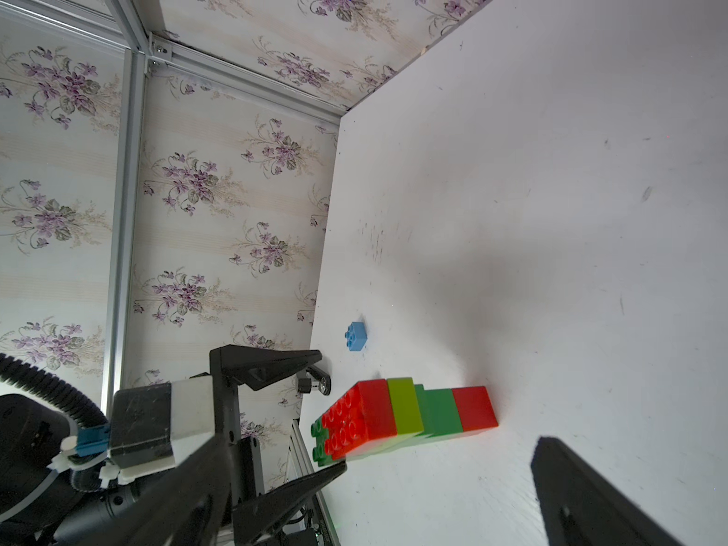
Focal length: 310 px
side offset from the jaws to the small blue brick at (357, 338) (cm; count right as positive) = -3.5
approach-axis distance from the fingertips to the small blue brick at (357, 338) (cm) = 33.2
